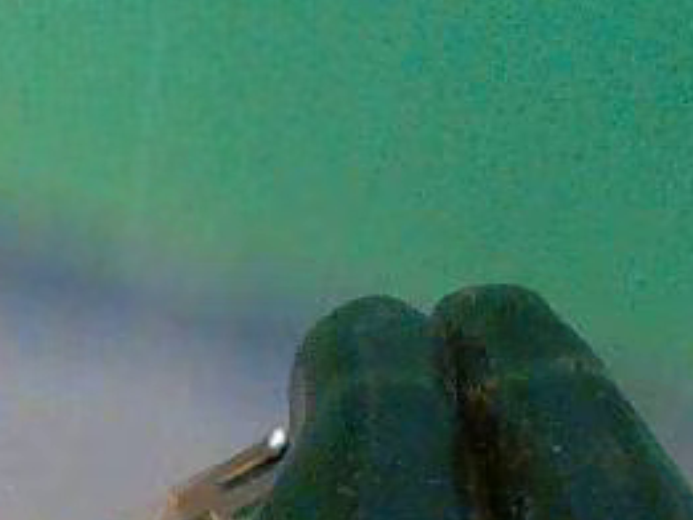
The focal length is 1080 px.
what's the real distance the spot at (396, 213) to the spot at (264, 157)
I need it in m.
0.027 meters
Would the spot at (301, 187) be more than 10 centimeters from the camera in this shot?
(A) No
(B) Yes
(B)
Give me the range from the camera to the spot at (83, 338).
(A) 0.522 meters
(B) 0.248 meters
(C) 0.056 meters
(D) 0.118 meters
(B)
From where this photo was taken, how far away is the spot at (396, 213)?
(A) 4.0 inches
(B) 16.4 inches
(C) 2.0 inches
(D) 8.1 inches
(D)
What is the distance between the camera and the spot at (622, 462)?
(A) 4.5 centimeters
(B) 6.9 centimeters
(B)
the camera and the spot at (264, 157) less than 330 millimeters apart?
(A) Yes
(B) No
(A)
